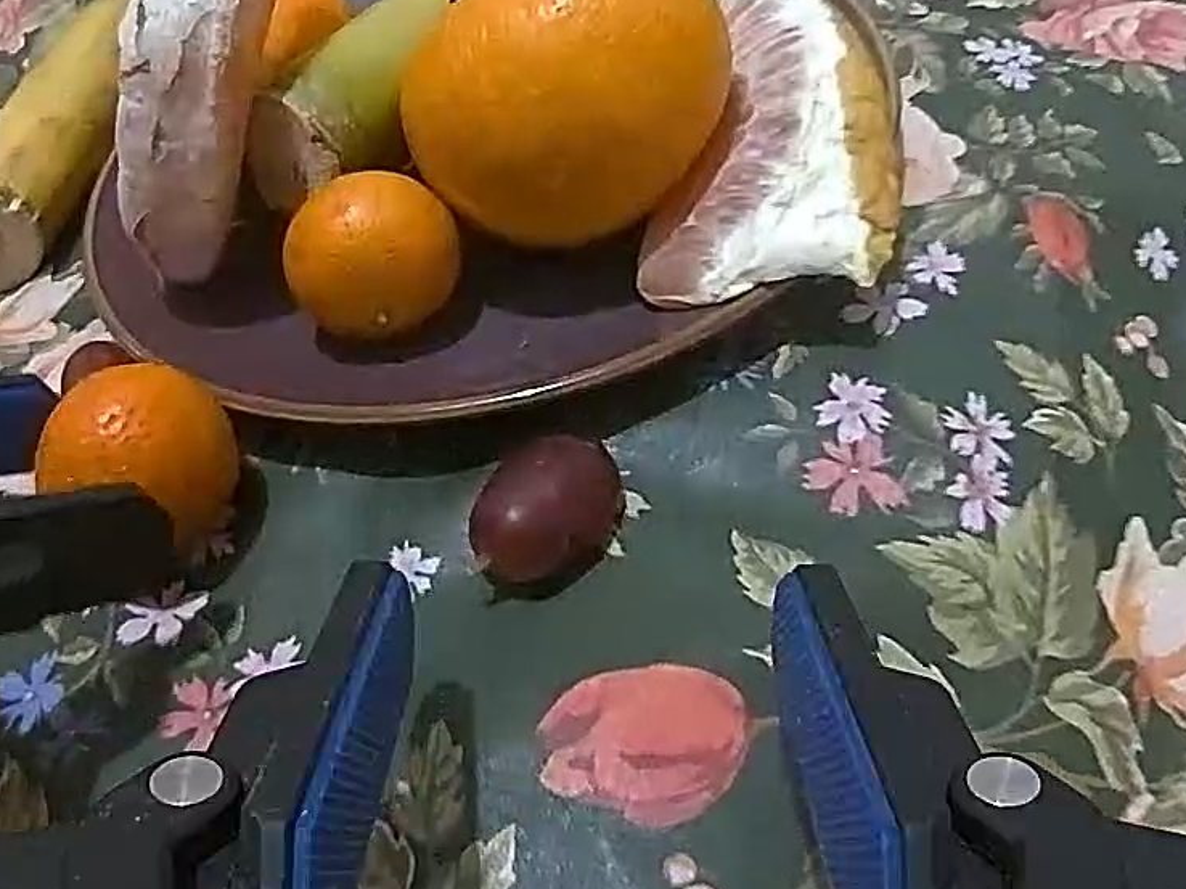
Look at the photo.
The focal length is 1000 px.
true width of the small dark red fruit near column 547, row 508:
26 mm
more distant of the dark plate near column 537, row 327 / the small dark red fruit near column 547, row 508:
The dark plate
